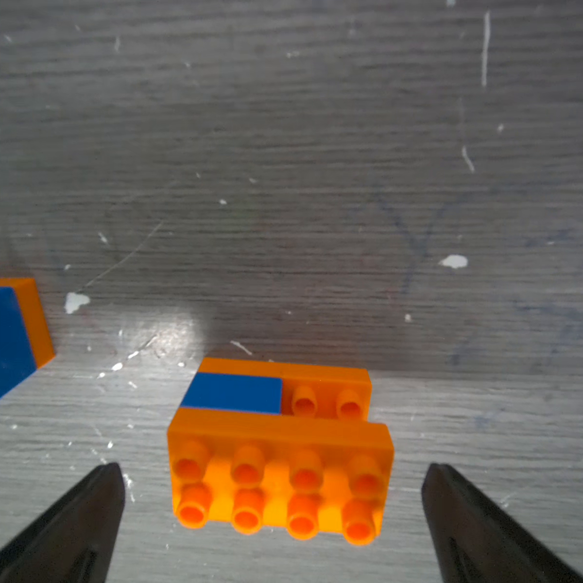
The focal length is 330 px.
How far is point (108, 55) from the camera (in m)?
0.095
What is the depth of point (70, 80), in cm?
9.8
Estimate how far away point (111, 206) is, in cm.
10.9
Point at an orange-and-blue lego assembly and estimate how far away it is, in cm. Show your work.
Pixel: (294, 468)
Endpoints: (167, 440), (393, 459)
Span in the image = √((393 − 167)² + (459 − 440)²) = 227 px
Real span ≈ 5.9 cm
Depth = focal length × real span / span in the image = 330 × 5.9 / 227 = 8.6 cm
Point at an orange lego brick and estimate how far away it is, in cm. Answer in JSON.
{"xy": [323, 391], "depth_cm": 10.9}
